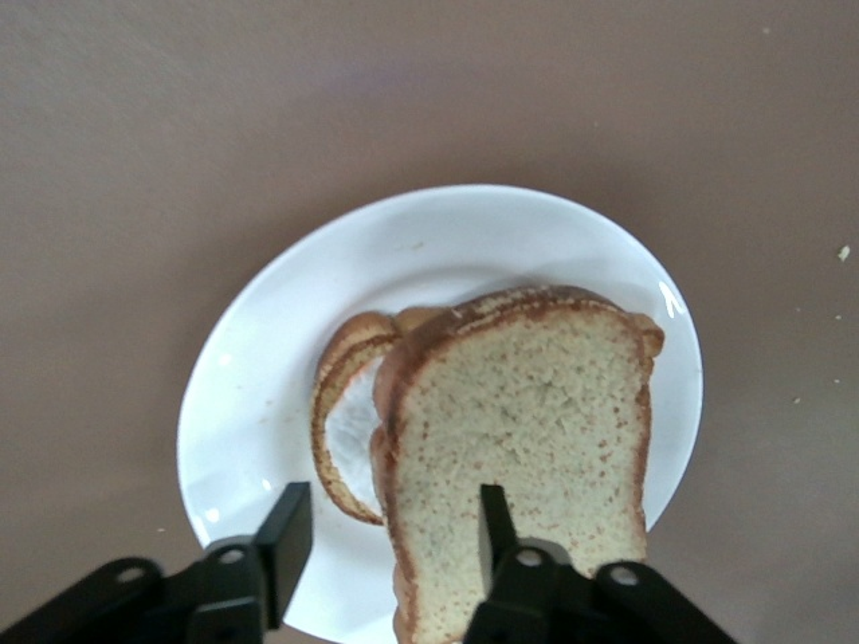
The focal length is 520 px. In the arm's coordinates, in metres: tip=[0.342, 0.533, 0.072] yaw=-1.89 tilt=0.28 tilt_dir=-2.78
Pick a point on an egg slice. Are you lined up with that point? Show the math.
Egg slice: pixel (352, 403)
Going straight down, the gripper lands at: (392, 484)
Error right in the picture: about -0.011 m
Error up in the picture: about 0.016 m
Picture right, in the arm's axes = (cos(yaw), sin(yaw)) = (cos(-1.89), sin(-1.89)) = (-0.314, -0.949)
Picture up, in the arm's axes = (-sin(yaw), cos(yaw)) = (0.949, -0.314)
Move = error right * picture right + error up * picture up = -0.011 * (-0.314, -0.949) + 0.016 * (0.949, -0.314) = (0.019, 0.005) m
Goal = tip + move = (0.342, 0.533) + (0.019, 0.005) = (0.361, 0.538) m
Distance to move = sqrt(0.019^2 + 0.005^2) = 0.01965 m
Lined up (within 0.02 m)? 0.01965 < 0.02, so yes
